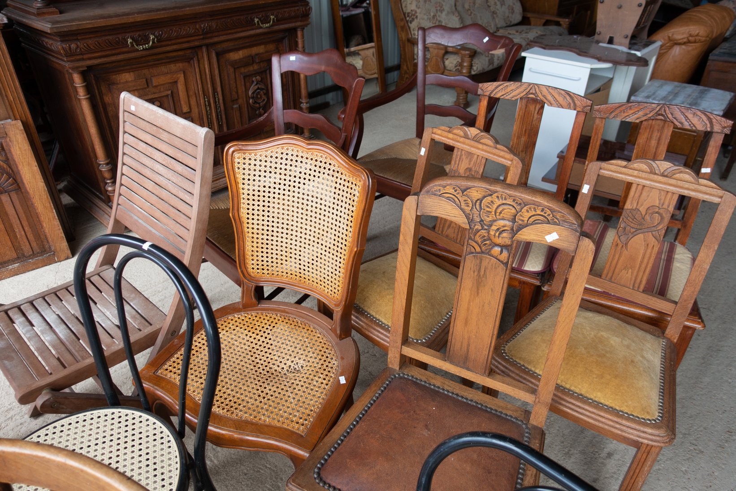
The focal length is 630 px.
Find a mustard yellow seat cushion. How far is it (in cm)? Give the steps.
Pixel: (598, 360)
Opposite edges: (519, 332), (660, 384)
Size in pixels = sqrt((660 - 519)**2 + (384 - 332)**2) = 150 px
Actual size ~ 36.0 cm
Depth = focal length * actual size / size in pixels = 630 * 36.0 / 150 = 151.2 cm
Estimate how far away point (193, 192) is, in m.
1.52
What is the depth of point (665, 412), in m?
1.40
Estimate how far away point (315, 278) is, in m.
1.59
